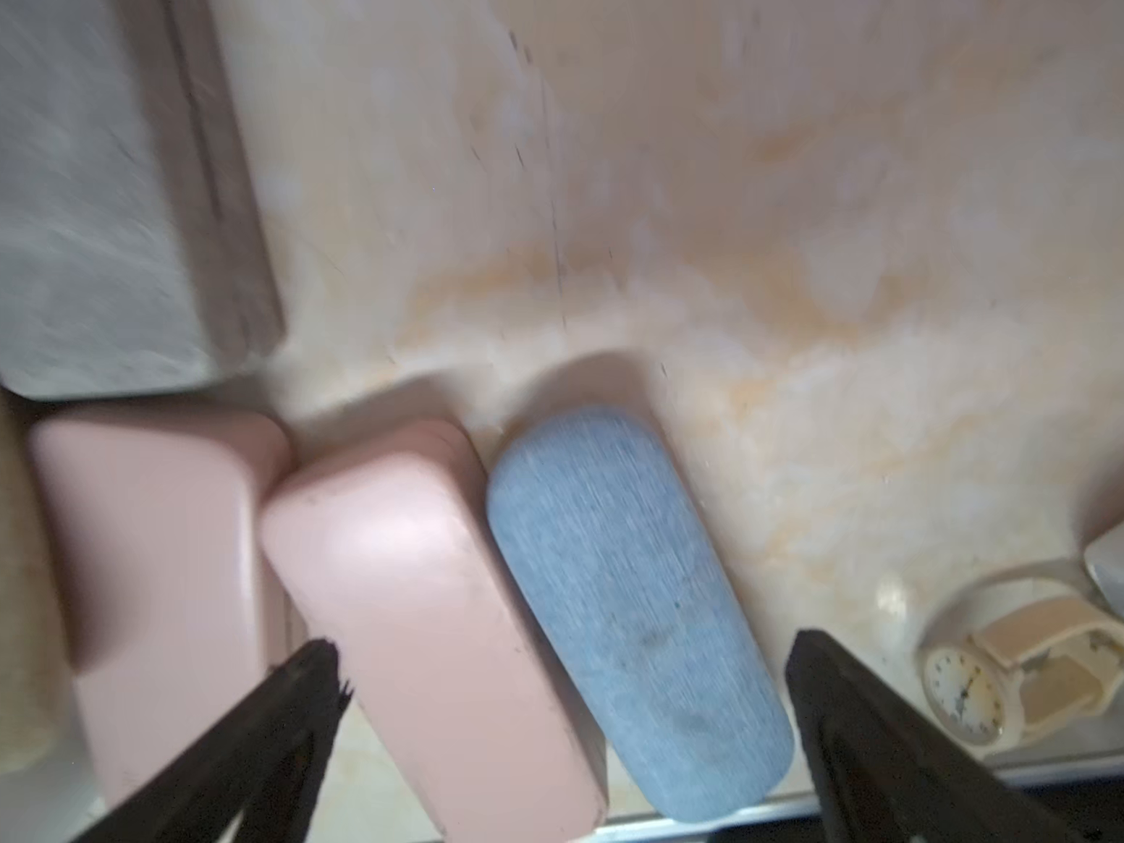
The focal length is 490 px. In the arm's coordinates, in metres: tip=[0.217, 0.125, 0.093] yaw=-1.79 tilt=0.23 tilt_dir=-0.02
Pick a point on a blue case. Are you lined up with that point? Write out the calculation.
Blue case: at (592, 515)
Spot straight below the gripper: (572, 533)
Gap right in the image ≈ 0.006 m
Gap up in the image ≈ 0.005 m
Image right, in the arm's axes = (cos(yaw), sin(yaw)) = (cos(-1.79), sin(-1.79)) = (-0.217, -0.976)
Image up, in the arm's axes = (-sin(yaw), cos(yaw)) = (0.976, -0.217)
Move = gap right · image right + gap up · image up = 0.006 · (-0.217, -0.976) + 0.005 · (0.976, -0.217) = (0.004, -0.007) m
Target = tip + move = (0.217, 0.125) + (0.004, -0.007) = (0.221, 0.118) m
Distance to move = √(0.004² + (-0.007)²) = 0.008 m
Lined up (within 0.02 m)? 0.008 < 0.02, so yes
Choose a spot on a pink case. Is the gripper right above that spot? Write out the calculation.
Pink case: at (375, 530)
Spot straight below the gripper: (572, 533)
Gap right in the image ≈ -0.062 m
Gap up in the image ≈ -0.002 m
Image right, in the arm's axes = (cos(yaw), sin(yaw)) = (cos(-1.79), sin(-1.79)) = (-0.217, -0.976)
Image up, in the arm's axes = (-sin(yaw), cos(yaw)) = (0.976, -0.217)
Move = gap right · image right + gap up · image up = -0.062 · (-0.217, -0.976) + (-0.002) · (0.976, -0.217) = (0.012, 0.061) m
Target = tip + move = (0.217, 0.125) + (0.012, 0.061) = (0.229, 0.186) m
Distance to move = √(0.012² + 0.061²) = 0.062 m
Lined up (within 0.02 m)? 0.062 ≥ 0.02, so no
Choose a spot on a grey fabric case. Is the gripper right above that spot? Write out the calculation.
Grey fabric case: at (52, 87)
Spot straight below the gripper: (572, 533)
Gap right in the image ≈ -0.130 m
Gap up in the image ≈ 0.113 m
Image right, in the arm's axes = (cos(yaw), sin(yaw)) = (cos(-1.79), sin(-1.79)) = (-0.217, -0.976)
Image up, in the arm's axes = (-sin(yaw), cos(yaw)) = (0.976, -0.217)
Move = gap right · image right + gap up · image up = -0.130 · (-0.217, -0.976) + 0.113 · (0.976, -0.217) = (0.138, 0.102) m
Target = tip + move = (0.217, 0.125) + (0.138, 0.102) = (0.355, 0.227) m
Distance to move = √(0.138² + 0.102²) = 0.172 m
Lined up (within 0.02 m)? 0.172 ≥ 0.02, so no
